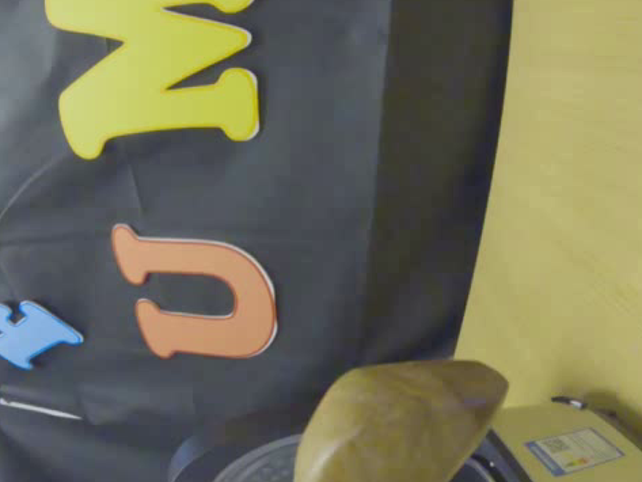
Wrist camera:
Q1. Find the depth of the surface at 230,164. In millimetres, please.
A1. 648 mm

Q2. Need the farther of the surface at 352,333 and the spoon at 376,469 from the camera.
A2. the surface at 352,333

Q3. The surface at 391,262 is how far from the camera? In millimetres, please.
A3. 754 mm

Q4. Could you estimate how far the surface at 299,268 is from the camera? In millimetres, please.
A4. 746 mm

